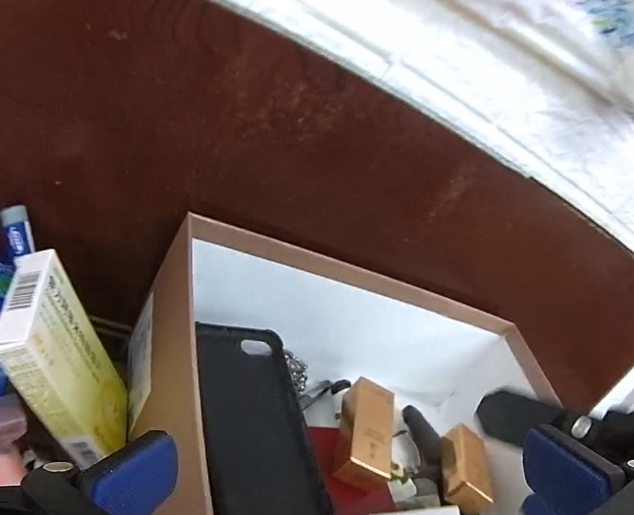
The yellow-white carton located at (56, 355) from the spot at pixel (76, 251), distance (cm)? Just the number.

10.6

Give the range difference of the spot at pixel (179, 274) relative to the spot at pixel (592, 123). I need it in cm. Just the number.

-11.8

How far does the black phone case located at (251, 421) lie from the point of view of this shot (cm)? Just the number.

31.2

